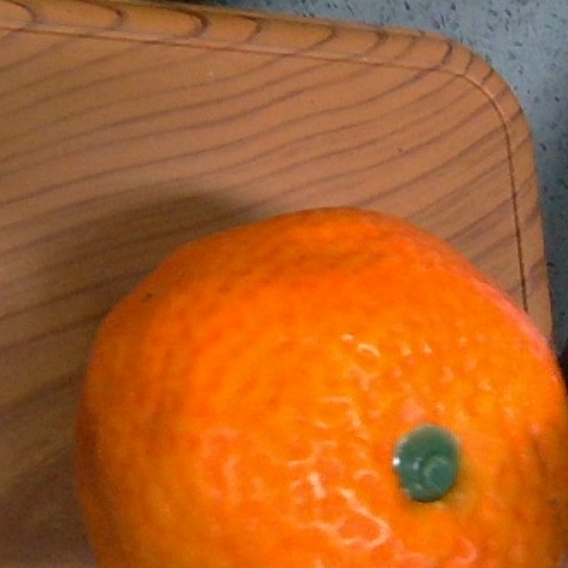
gap between jaw tips and the orange at (320, 427)? Answer in a sentence.
Answer: That's about 2.4 cm.
